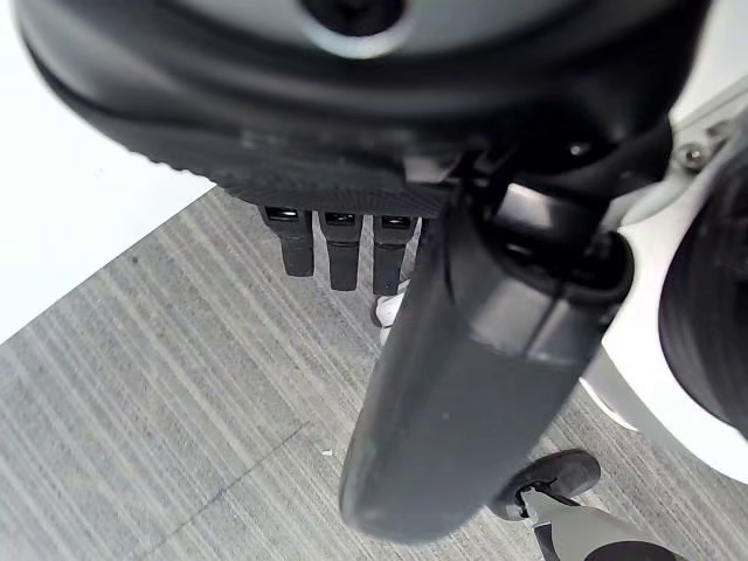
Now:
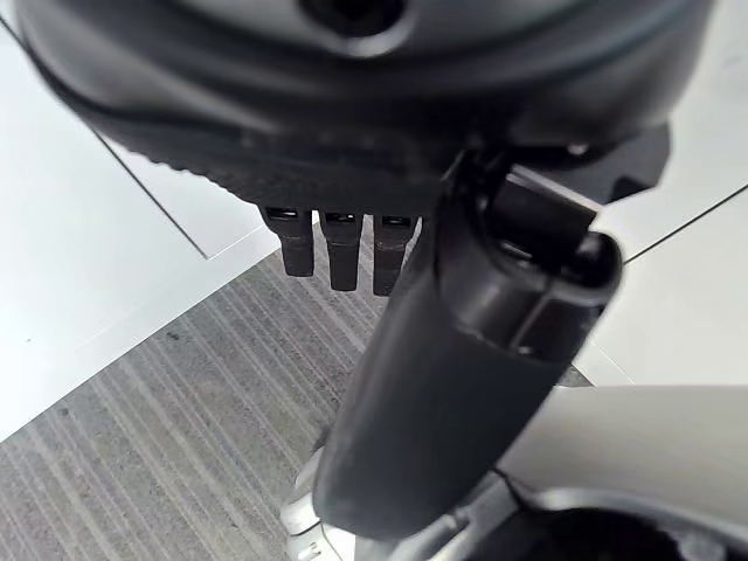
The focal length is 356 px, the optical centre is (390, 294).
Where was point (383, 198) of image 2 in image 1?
on the gripper
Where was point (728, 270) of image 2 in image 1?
out of view
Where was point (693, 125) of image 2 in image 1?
out of view
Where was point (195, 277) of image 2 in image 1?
hidden
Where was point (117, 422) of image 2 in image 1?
[183, 276]
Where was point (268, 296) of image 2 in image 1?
hidden
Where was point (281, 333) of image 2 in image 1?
hidden
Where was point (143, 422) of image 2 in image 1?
[206, 277]
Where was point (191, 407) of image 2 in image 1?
[249, 267]
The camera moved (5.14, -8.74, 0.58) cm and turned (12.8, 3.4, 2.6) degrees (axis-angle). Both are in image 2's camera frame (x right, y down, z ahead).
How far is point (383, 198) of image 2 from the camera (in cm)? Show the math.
In image 1: it moves with the camera, so can't triangulate
Depth by eye ≈ 7.5 cm
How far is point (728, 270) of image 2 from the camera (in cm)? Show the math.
In image 1: out of view, so can't triangulate
Depth by eye ≈ 35.4 cm
